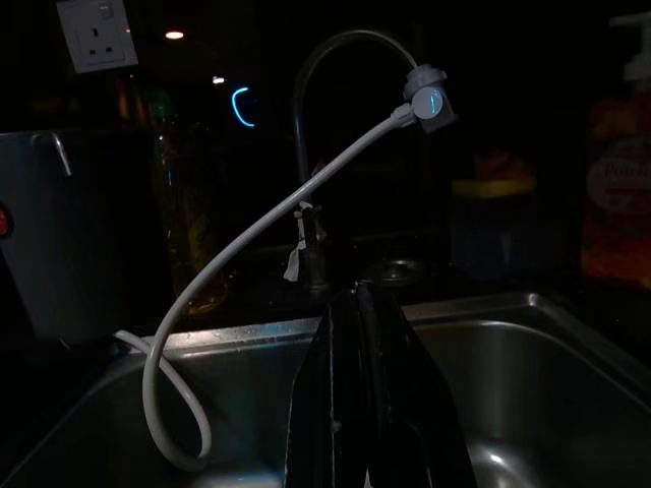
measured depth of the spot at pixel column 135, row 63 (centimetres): 51.1
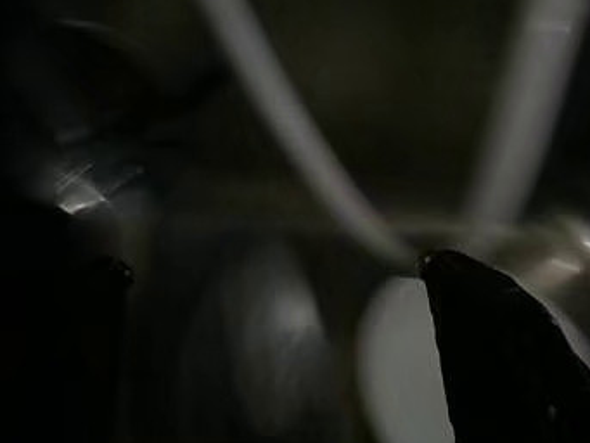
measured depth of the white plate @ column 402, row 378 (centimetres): 43.4
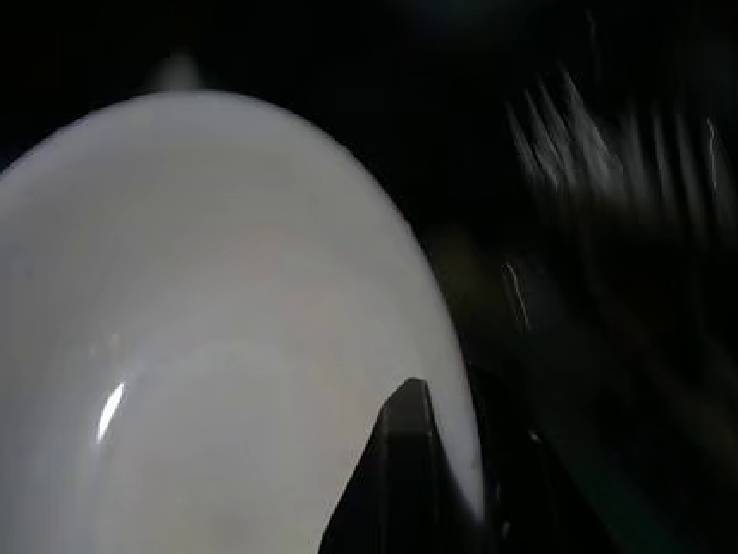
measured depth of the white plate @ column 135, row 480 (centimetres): 15.2
